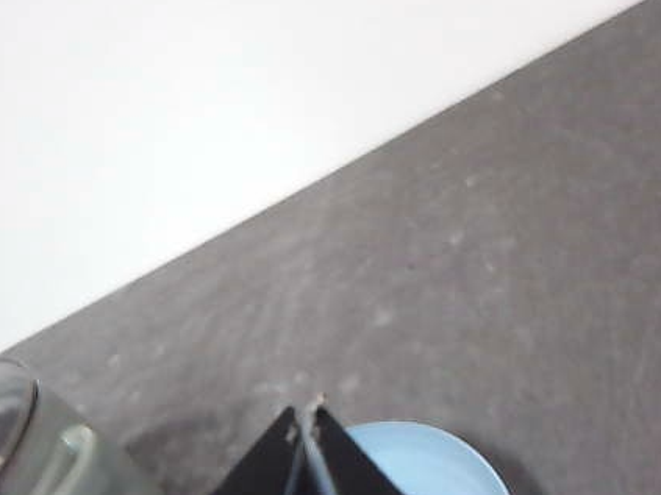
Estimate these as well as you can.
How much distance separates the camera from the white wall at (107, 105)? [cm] 81.7 centimeters
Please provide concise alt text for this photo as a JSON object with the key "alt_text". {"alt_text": "A tilted, slightly blurred view of a mottled grey surface against a plain white area, with a gripper, a light blue round object and a glassy object partly visible along the lower edges."}
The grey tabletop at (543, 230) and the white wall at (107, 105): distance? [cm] 54.2 centimeters
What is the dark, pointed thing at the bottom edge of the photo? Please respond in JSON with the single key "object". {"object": "the robot's or hand-held tool's gripper"}
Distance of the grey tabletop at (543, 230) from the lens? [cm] 48.9 centimeters
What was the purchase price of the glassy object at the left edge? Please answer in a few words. The photo cannot show that.
